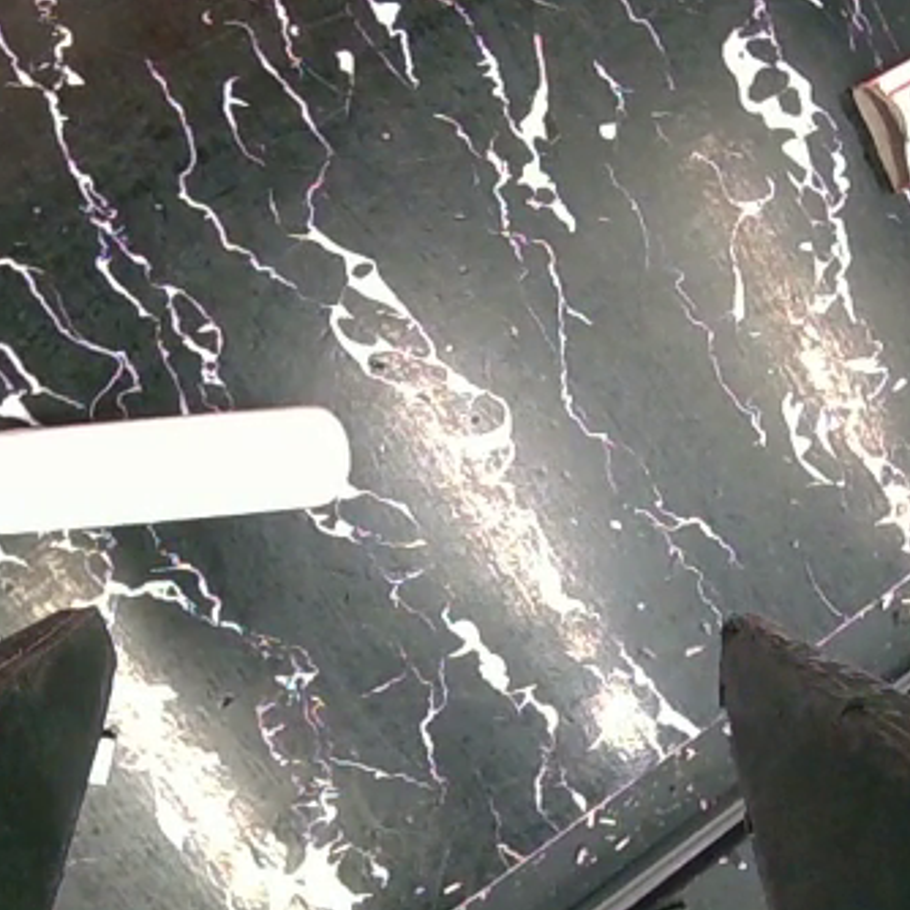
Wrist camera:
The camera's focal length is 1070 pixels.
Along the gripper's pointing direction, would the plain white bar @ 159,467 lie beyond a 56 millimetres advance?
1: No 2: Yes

2

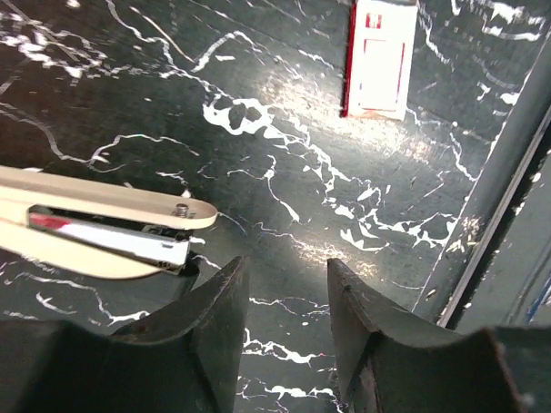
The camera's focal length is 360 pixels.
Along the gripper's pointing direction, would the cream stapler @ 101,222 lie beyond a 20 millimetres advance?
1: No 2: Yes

2

